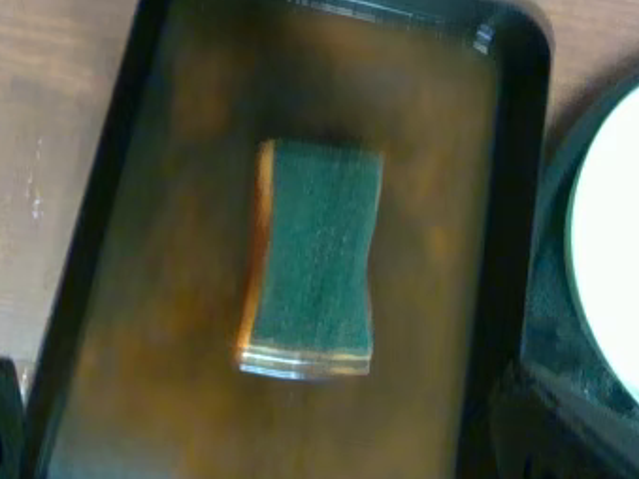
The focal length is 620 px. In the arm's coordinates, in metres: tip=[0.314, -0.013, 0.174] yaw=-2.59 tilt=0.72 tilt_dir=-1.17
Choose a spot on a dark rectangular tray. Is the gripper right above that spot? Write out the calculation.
Dark rectangular tray: pixel (176, 427)
Where the gripper would land: (201, 353)
Offset right in the picture ≈ -0.010 m
Offset up in the picture ≈ -0.031 m
Picture right, in the arm's axes = (cos(yaw), sin(yaw)) = (cos(-2.59), sin(-2.59)) = (-0.852, -0.524)
Picture up, in the arm's axes = (-sin(yaw), cos(yaw)) = (0.524, -0.852)
Move = offset right · picture right + offset up · picture up = -0.010 · (-0.852, -0.524) + (-0.031) · (0.524, -0.852) = (-0.008, 0.032) m
New position = tip + move = (0.314, -0.013) + (-0.008, 0.032) = (0.306, 0.019) m
Distance to move = √((-0.008)² + 0.032²) = 0.033 m
Lined up (within 0.02 m)? 0.033 ≥ 0.02, so no
